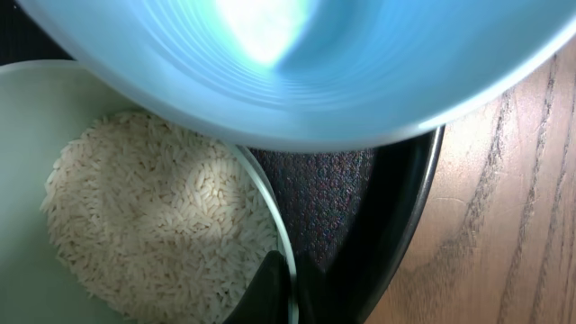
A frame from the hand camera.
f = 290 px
Depth of the bowl at (37, 117) from the viewer?
Options: 68.3 centimeters | 18.2 centimeters | 9.4 centimeters | 35.3 centimeters
9.4 centimeters

What's the camera-distance offset of the point at (553, 156) beyond the point at (74, 94)?
Options: 2.2 centimeters | 4.1 centimeters
2.2 centimeters

Depth to the point at (126, 152), please.
Options: 21.2 centimeters | 6.2 centimeters | 11.4 centimeters
11.4 centimeters

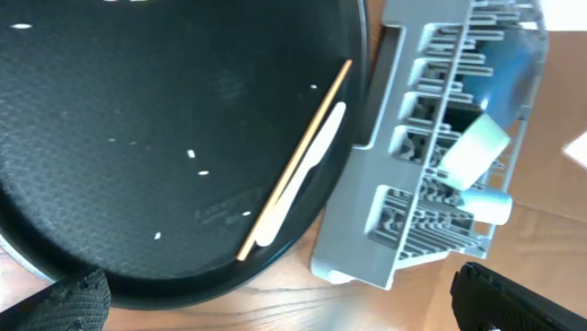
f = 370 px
Depth of the point at (31, 238) from the viewer?
Options: 12.5 centimeters | 20.4 centimeters | 7.7 centimeters | 33.2 centimeters
20.4 centimeters

Depth to the white spoon at (306, 171), please.
Options: 19.9 centimeters | 39.3 centimeters
39.3 centimeters

